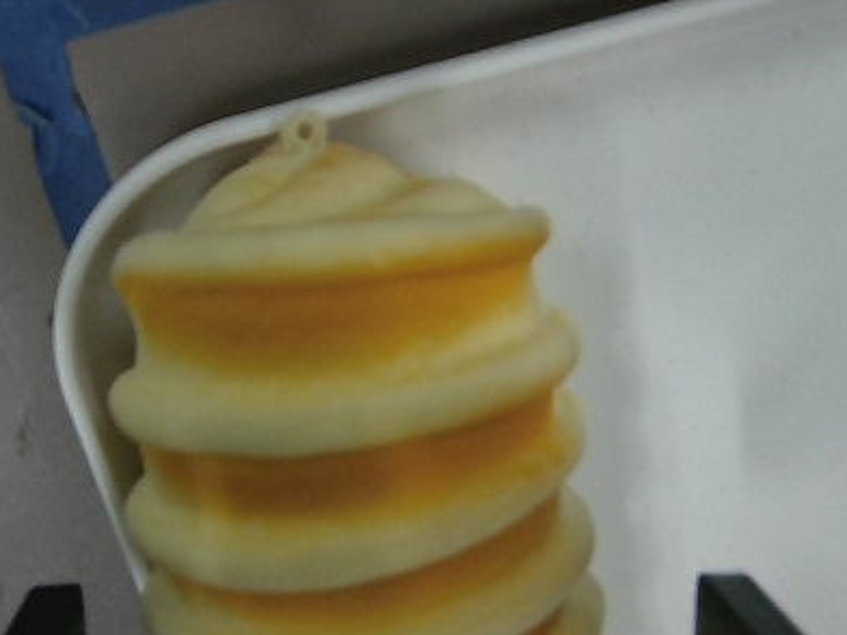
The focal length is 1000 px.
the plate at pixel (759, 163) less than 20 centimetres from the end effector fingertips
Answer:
Yes.
